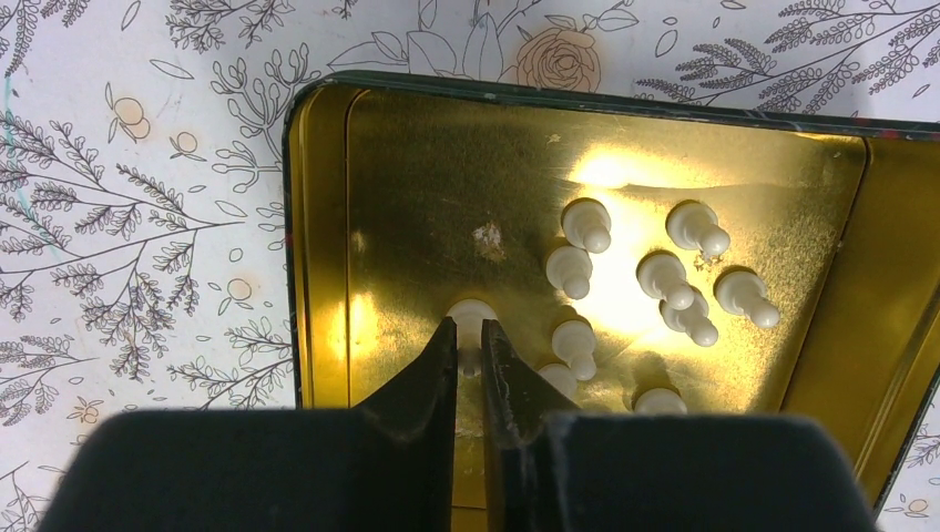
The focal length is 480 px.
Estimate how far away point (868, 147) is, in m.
0.151
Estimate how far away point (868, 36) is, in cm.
14.5
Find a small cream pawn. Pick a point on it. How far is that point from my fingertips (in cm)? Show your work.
Where the fingertips would meet: at (471, 330), depth ≈ 14.9 cm
Small cream pawn: at (738, 288), depth ≈ 16.1 cm
Ahead = object depth - fingertip depth = 16.1 - 14.9 = 1.2 cm
Right of the fingertips ≈ 9.0 cm
Down from the fingertips ≈ -1.2 cm
Straight-line distance = sqrt(ahead^2 + right^2 + down^2) = sqrt(1.2^2 + 9.0^2 + (-1.2)^2) = 9.2 cm
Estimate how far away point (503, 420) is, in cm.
7.3
